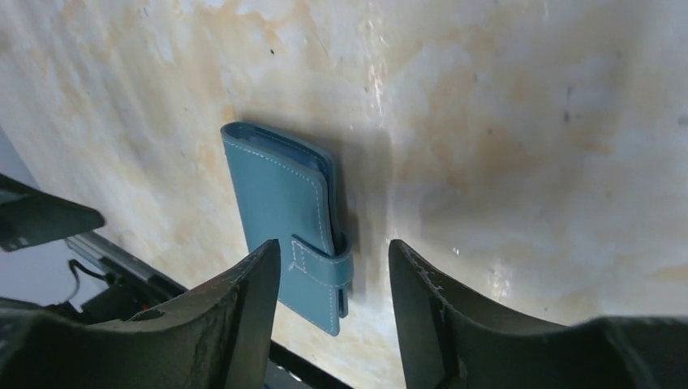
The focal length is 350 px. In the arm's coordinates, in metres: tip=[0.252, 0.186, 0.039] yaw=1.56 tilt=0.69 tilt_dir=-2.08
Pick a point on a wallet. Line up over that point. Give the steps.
Wallet: at (282, 172)
Spot straight below the gripper: (368, 216)
Gap right in the picture ≈ -0.031 m
Gap up in the picture ≈ 0.024 m
Picture right, in the arm's axes = (cos(yaw), sin(yaw)) = (cos(1.56), sin(1.56)) = (0.011, 1.000)
Picture up, in the arm's axes = (-sin(yaw), cos(yaw)) = (-1.000, 0.011)
Move = gap right × picture right + gap up × picture up = -0.031 × (0.011, 1.000) + 0.024 × (-1.000, 0.011) = (-0.024, -0.031) m
New position = tip + move = (0.252, 0.186) + (-0.024, -0.031) = (0.228, 0.155) m
Length of the move = √((-0.024)² + (-0.031)²) = 0.039 m
Lined up to begin with (within 0.02 m)? 0.039 ≥ 0.02, so no
